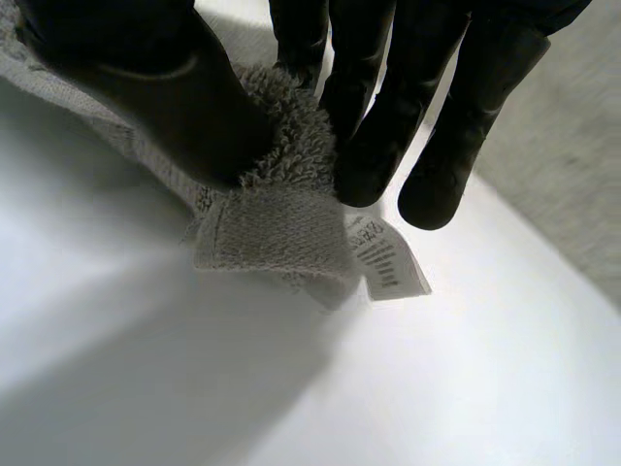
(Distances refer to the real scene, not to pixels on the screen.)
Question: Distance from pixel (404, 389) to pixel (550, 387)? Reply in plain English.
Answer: distance from pixel (550, 387) to pixel (404, 389) is roughly 0.164 m

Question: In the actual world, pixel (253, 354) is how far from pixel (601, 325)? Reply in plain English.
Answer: As the crow flies, pixel (253, 354) to pixel (601, 325) is 0.478 m.

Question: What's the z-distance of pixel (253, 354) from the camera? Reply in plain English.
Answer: Pixel (253, 354) has a depth from the camera of 0.168 m.

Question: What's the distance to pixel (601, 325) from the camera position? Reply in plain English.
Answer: Pixel (601, 325) sits 0.455 m from the camera.

